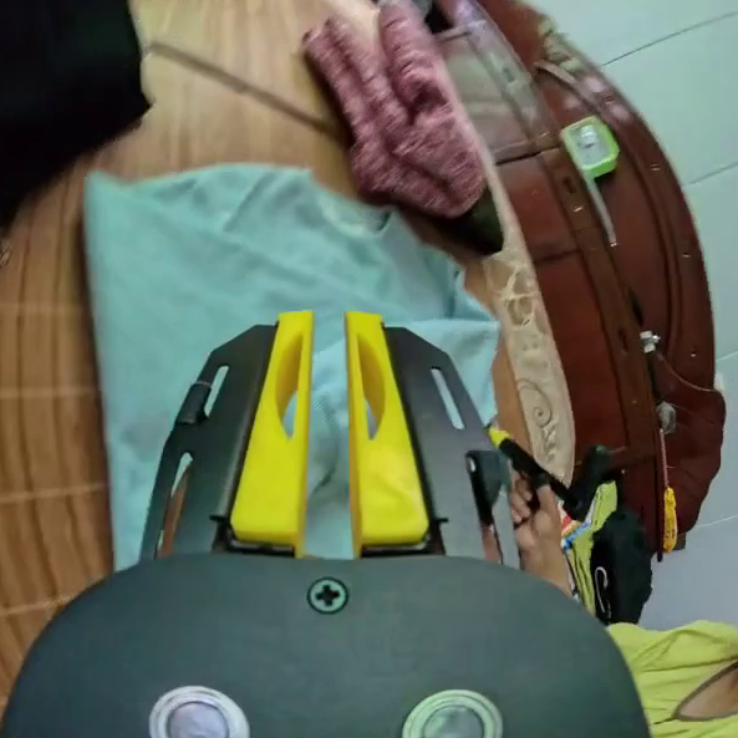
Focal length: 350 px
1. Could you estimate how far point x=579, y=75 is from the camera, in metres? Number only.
0.978
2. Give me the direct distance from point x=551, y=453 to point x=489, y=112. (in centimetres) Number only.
119.9
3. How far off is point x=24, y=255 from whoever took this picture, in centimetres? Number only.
16.9
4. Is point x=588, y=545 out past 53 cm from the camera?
yes
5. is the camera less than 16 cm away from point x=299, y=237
no
